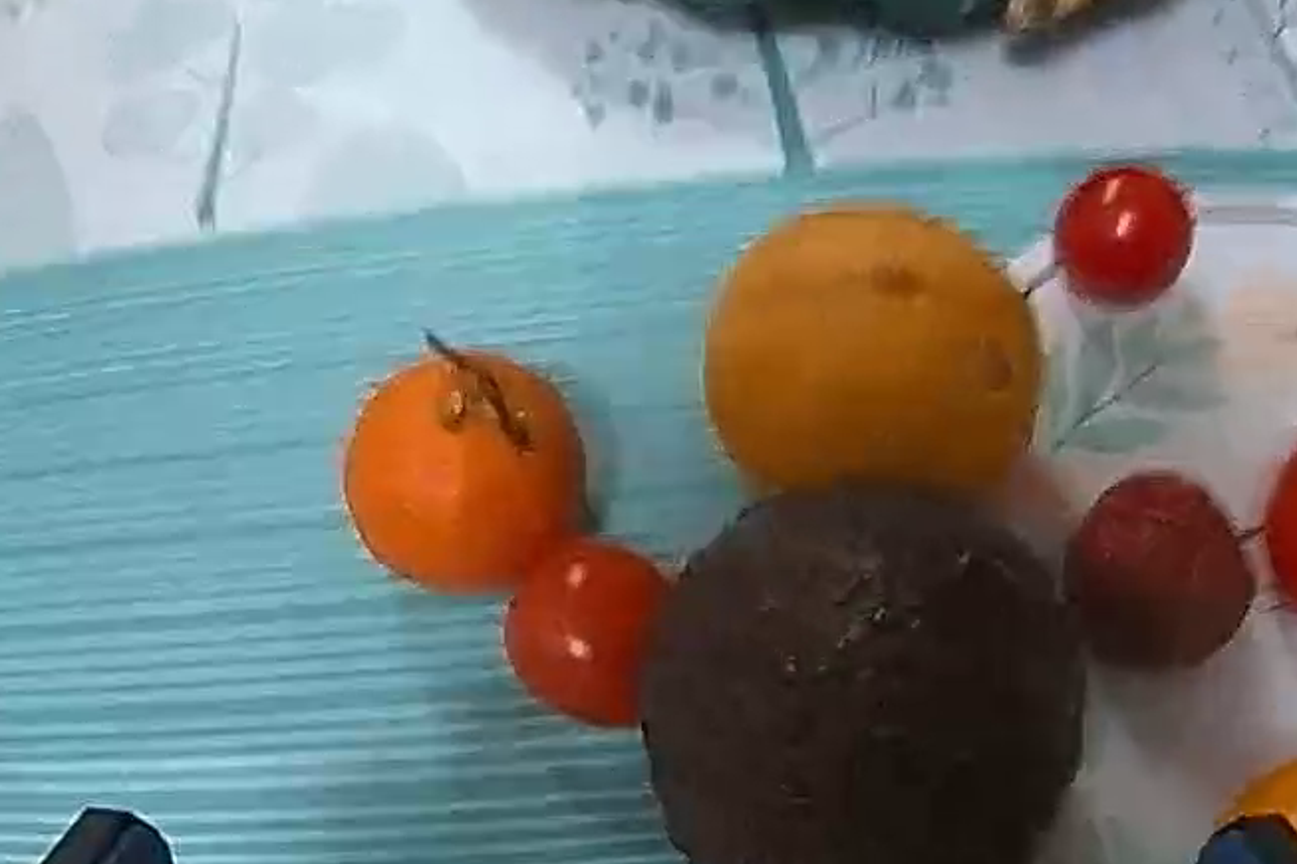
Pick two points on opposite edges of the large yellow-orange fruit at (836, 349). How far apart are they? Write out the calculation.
Physical span ≈ 5.5 cm
Edges: (704, 349), (1043, 349)
Apparent span = 1043 - 704 = 339 px
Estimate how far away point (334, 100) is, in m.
0.26
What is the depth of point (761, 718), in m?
0.15
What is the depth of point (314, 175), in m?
0.25
